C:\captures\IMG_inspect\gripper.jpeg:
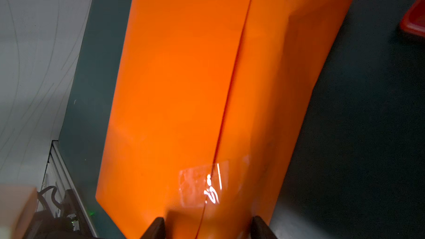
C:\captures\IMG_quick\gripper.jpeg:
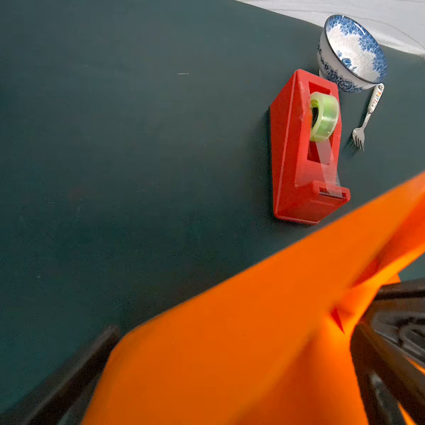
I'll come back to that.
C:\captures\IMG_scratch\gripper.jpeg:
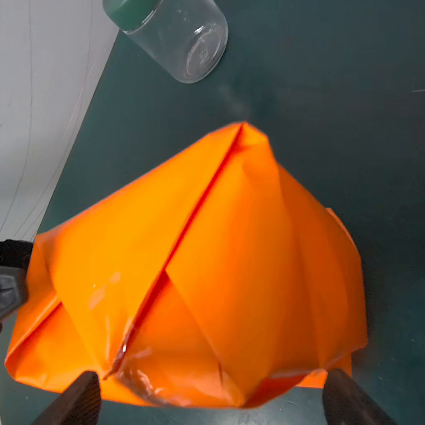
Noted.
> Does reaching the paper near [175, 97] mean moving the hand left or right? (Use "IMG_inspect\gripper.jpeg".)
left
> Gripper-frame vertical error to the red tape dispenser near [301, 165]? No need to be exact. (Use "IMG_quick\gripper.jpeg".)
1 centimeter up
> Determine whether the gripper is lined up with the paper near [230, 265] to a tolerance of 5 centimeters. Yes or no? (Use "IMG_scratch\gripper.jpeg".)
yes
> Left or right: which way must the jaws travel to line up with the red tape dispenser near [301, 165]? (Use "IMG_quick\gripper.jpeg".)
right
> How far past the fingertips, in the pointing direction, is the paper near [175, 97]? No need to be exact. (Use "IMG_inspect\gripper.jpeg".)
3 centimeters
